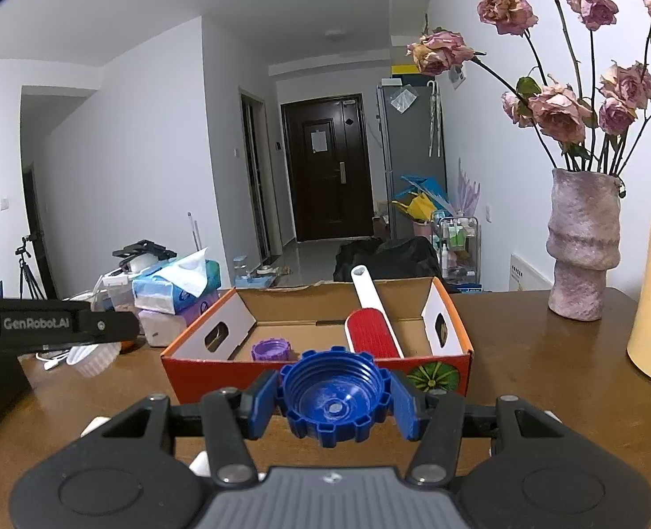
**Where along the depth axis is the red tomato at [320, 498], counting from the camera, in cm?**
Not in this picture.

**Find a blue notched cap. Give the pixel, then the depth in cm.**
[333, 396], 12.8 centimetres

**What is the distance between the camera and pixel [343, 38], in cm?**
341.7

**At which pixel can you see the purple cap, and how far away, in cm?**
[271, 350], 44.6 centimetres

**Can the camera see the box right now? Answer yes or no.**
Yes.

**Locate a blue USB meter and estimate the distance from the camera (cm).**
Not found.

